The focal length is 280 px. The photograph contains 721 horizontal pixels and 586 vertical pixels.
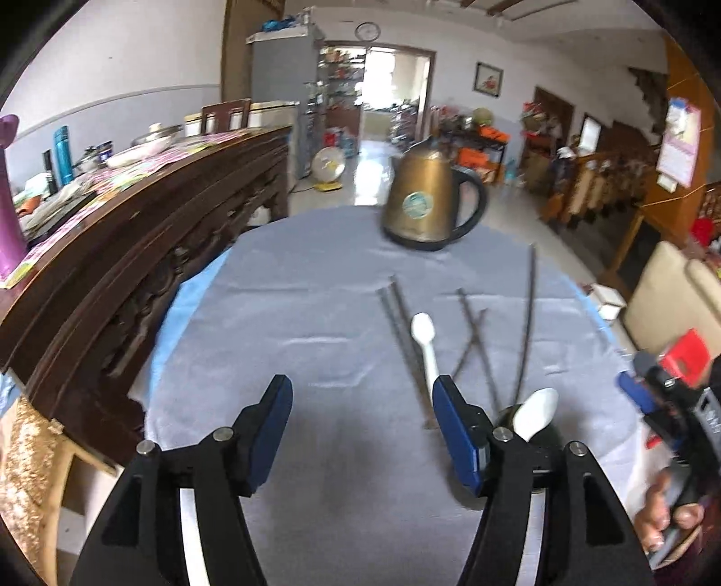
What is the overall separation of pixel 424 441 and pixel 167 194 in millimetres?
479

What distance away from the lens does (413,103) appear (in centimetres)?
373.6

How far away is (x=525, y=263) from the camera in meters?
0.583

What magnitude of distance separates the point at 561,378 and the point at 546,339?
83 millimetres

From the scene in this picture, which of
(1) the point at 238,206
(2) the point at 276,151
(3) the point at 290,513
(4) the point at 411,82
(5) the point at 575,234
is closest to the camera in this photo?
(3) the point at 290,513

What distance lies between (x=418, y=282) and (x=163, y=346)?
1.374 ft

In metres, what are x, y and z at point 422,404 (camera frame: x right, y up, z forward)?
(0.074, -0.110, 0.305)

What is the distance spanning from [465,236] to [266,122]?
150.8 cm

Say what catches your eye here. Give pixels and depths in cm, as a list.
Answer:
- dark carved sideboard [134,235]: 26.8 cm
- cup [547,435]: 18.5 cm
- spoon [536,413]: 18.0 cm
- brass kettle [428,198]: 49.2 cm

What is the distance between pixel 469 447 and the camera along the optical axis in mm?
73

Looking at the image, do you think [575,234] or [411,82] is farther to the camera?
[411,82]

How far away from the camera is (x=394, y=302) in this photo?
43.2 cm

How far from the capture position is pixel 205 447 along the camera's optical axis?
65mm

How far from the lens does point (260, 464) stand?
7.3cm

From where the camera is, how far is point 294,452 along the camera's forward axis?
25.0 cm

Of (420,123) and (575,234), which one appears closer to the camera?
(575,234)

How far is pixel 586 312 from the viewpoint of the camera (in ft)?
1.532

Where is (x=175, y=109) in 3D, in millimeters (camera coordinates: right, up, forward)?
(-1225, 1332, 1164)
